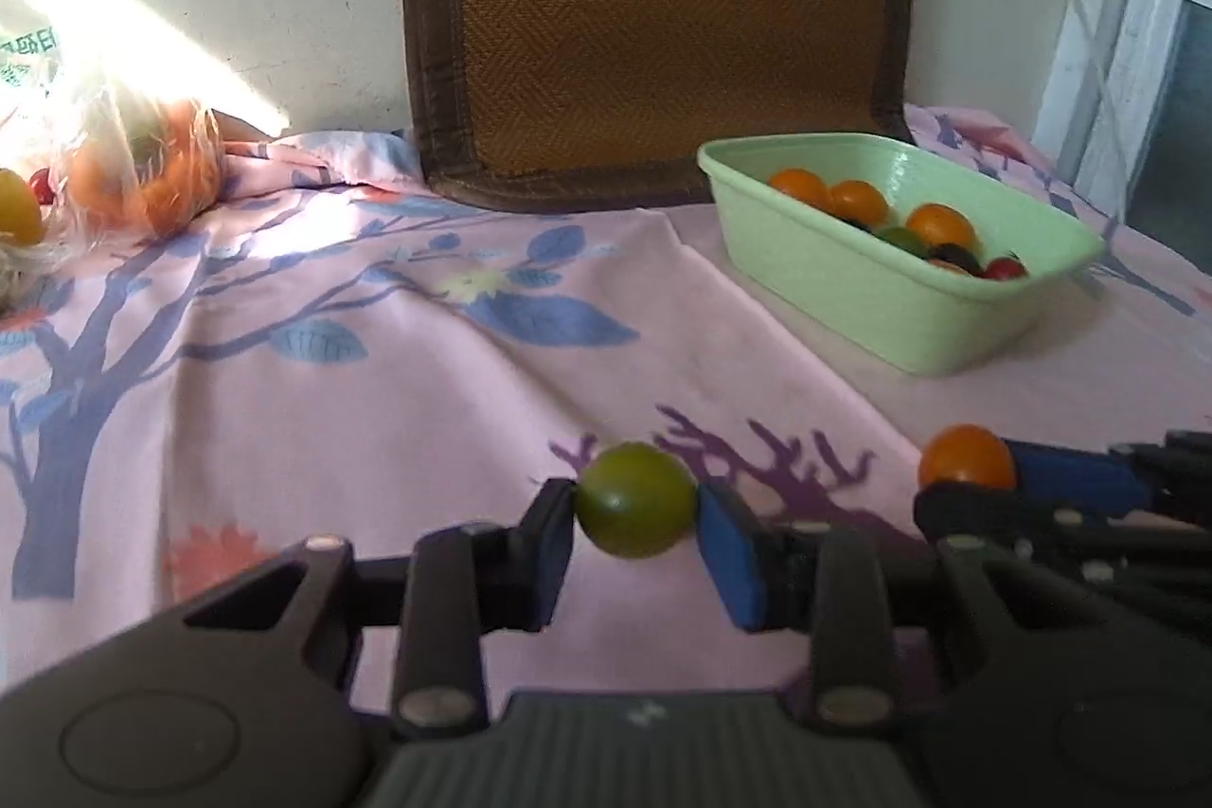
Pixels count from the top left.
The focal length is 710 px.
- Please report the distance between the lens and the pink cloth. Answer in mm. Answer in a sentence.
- The pink cloth is at a depth of 237 millimetres.
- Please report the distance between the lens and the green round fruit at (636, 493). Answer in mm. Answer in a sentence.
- The green round fruit at (636, 493) is at a depth of 140 millimetres.
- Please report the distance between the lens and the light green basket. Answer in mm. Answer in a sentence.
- The light green basket is at a depth of 252 millimetres.
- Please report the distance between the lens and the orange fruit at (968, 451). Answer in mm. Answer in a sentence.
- The orange fruit at (968, 451) is at a depth of 177 millimetres.
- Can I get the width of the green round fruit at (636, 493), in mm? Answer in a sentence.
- In reality, the green round fruit at (636, 493) is 25 millimetres wide.
